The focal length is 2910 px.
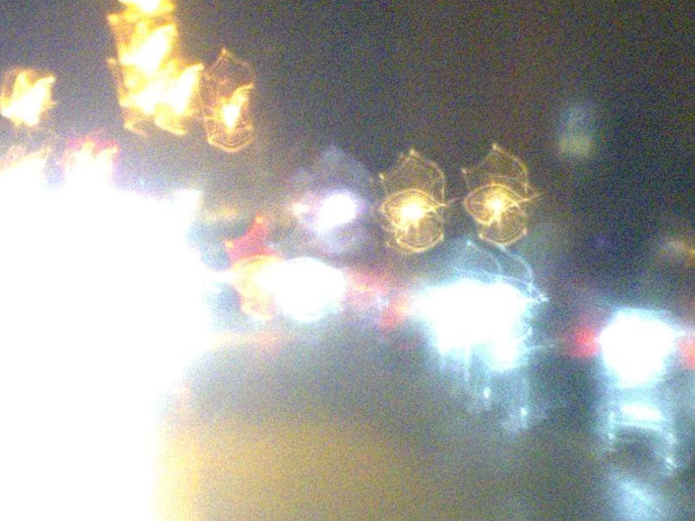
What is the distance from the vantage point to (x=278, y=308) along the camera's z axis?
53.4 metres

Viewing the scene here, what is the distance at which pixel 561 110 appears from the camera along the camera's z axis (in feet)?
127

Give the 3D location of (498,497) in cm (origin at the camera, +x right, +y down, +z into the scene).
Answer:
(88, 138, 1710)

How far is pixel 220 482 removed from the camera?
59.6 feet

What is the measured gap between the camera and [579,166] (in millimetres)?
38872

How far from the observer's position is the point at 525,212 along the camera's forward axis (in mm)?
38894

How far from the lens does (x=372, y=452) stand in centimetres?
2090

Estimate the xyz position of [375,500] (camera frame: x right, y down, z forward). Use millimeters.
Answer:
(172, 1449, 17682)

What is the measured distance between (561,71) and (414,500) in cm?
2152

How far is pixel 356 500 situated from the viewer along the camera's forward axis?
1751 centimetres

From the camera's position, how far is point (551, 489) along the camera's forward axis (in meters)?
18.2

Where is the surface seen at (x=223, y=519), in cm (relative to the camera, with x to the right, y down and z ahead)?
(-68, 142, 1604)

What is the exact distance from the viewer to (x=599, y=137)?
38.9 metres
